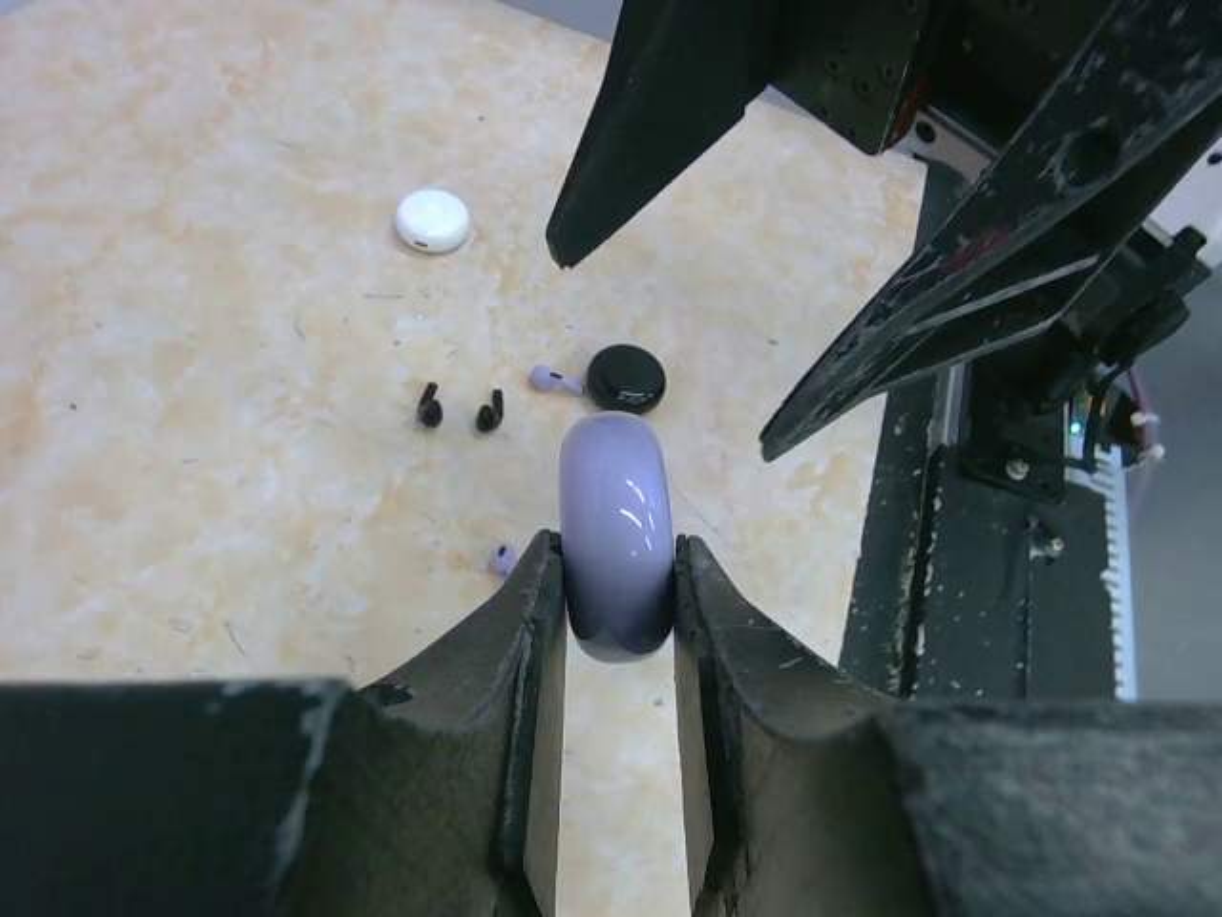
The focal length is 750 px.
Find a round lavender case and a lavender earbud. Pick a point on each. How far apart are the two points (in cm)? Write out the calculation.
Round lavender case: pixel (617, 543), depth ≈ 12.5 cm
Lavender earbud: pixel (545, 381), depth ≈ 45.1 cm
Difference in the image plane ≈ 7.6 cm
Depth difference = 45.1 − 12.5 = 32.6 cm
Distance = √(difference in the image plane² + depth difference²) = √(7.6² + 32.6²) = 33.5 cm
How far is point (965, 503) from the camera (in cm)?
46.7
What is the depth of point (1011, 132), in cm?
17.1
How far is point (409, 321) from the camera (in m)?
0.467
